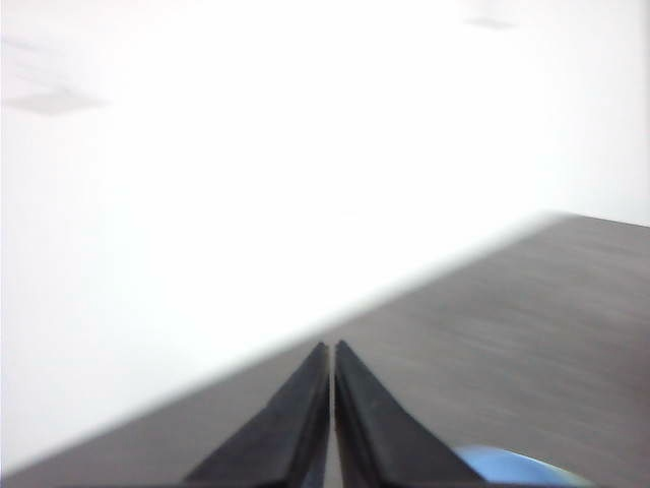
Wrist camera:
Between pixel (24, 200) and pixel (343, 240), the one lying at greater depth is pixel (343, 240).
As far as I can tell, pixel (218, 466) is 7.1cm from the camera.
As far as I can tell, pixel (282, 411) is 8.6cm from the camera.
From the viewpoint of this photo, pixel (627, 119) is 111.5cm away.
In this image, pixel (511, 261) is behind pixel (168, 29) by roughly 38.7cm.
